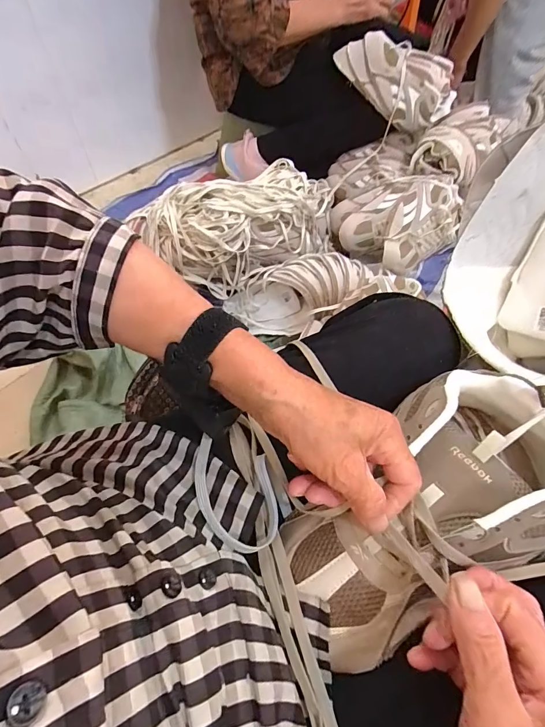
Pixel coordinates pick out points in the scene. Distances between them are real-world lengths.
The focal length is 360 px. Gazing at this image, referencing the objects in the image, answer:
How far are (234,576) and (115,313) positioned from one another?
0.18 m

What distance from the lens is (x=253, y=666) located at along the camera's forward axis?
0.668ft

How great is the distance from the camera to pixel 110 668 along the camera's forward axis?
160mm

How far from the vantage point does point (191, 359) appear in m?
0.23

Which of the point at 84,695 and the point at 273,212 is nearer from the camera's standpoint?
the point at 84,695

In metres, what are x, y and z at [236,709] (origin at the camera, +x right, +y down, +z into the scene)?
(-0.019, 0.183, 0.193)

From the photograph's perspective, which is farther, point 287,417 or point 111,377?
point 111,377

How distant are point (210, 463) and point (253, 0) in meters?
0.91

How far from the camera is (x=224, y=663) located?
0.20m

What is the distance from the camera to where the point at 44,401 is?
0.78 m

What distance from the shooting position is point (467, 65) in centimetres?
101.8

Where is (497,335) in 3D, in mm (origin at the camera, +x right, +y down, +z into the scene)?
(246, -31, 398)

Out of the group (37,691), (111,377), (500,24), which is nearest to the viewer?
(37,691)

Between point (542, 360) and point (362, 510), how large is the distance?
312 millimetres

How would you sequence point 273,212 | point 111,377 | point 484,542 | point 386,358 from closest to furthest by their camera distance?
1. point 484,542
2. point 386,358
3. point 273,212
4. point 111,377

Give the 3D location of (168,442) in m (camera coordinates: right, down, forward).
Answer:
(-0.089, 0.068, 0.313)

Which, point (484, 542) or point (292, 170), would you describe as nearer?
point (484, 542)

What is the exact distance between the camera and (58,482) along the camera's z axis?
0.23 m

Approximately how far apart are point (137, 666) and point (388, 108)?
1053mm

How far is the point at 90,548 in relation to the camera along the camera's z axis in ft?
0.65

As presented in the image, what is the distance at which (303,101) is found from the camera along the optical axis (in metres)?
1.03

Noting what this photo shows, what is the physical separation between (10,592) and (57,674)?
0.04 meters

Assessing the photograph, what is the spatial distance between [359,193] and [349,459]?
92.7 centimetres
